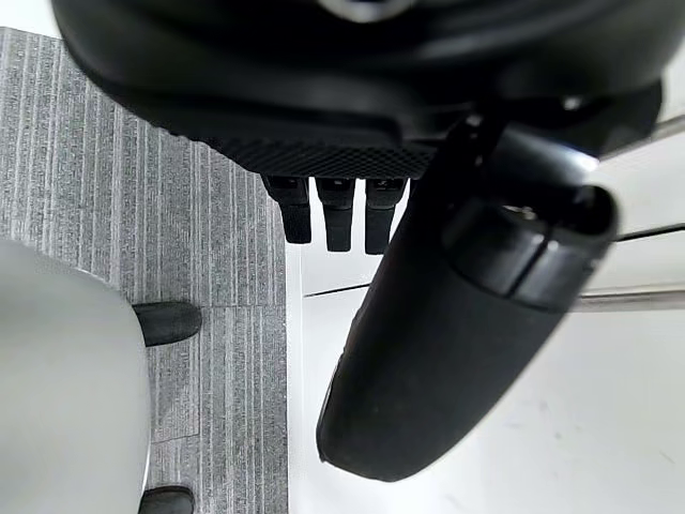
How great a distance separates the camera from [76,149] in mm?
498

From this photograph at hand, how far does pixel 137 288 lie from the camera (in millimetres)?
517

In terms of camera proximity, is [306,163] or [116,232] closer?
[306,163]

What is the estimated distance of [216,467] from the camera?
1.771 ft

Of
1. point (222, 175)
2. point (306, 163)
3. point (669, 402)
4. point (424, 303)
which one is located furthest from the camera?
point (222, 175)

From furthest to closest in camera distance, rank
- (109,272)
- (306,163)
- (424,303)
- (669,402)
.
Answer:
(109,272) > (669,402) > (306,163) > (424,303)

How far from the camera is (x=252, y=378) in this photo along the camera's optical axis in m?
0.583

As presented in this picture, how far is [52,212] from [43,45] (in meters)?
0.270

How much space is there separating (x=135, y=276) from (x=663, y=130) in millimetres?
624

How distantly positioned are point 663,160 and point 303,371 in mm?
505

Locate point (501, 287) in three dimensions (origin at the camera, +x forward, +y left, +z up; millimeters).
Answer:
(44, -20, -2)

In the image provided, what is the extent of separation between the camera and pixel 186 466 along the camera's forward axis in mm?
518

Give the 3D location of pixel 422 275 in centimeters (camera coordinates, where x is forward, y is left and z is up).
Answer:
(4.6, -0.9, -0.1)

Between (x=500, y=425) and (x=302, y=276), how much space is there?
0.402m

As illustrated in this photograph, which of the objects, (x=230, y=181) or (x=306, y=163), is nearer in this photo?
(x=306, y=163)

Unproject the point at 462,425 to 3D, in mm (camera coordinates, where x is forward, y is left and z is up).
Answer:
(61, -20, -29)

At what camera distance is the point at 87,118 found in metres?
0.508

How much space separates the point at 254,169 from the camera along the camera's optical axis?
8.5cm

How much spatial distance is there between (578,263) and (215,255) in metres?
0.605

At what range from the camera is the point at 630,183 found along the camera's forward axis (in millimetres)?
142

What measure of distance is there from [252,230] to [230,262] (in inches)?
2.89

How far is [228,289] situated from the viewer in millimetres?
580

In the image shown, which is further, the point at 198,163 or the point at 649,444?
the point at 198,163
